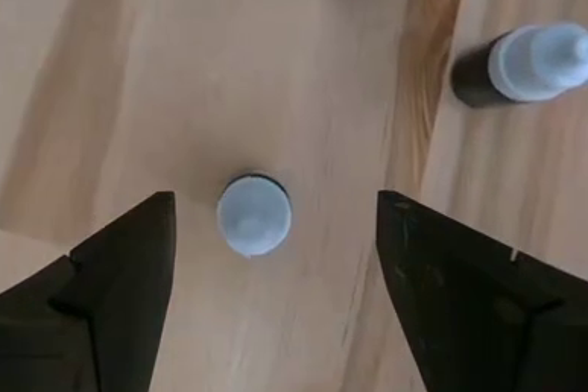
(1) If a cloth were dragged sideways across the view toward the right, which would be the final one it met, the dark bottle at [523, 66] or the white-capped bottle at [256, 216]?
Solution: the dark bottle
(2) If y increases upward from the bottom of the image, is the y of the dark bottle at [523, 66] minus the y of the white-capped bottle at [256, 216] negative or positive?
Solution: positive
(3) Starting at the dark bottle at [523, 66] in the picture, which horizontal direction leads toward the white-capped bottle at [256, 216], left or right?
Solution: left
